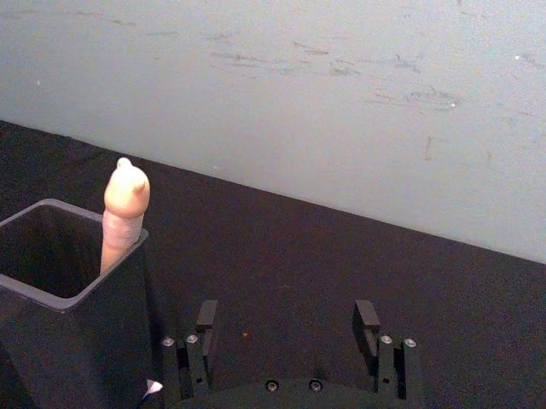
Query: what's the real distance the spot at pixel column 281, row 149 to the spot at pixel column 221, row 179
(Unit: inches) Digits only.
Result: 3.7
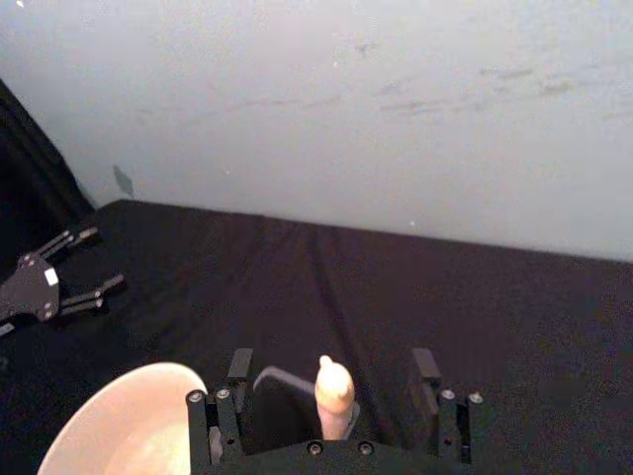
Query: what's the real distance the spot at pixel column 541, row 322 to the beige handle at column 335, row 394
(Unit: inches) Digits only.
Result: 9.8
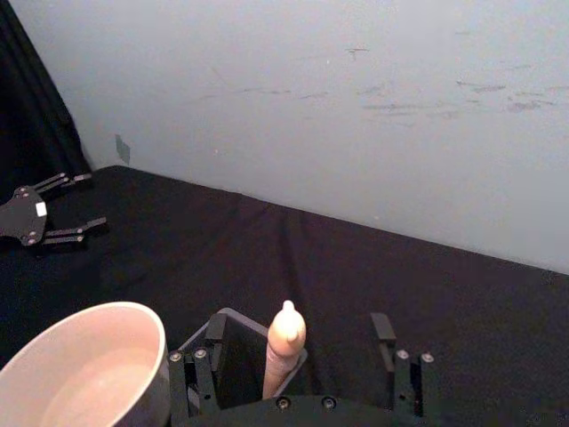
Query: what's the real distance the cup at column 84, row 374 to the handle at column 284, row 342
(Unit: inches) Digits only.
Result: 9.8
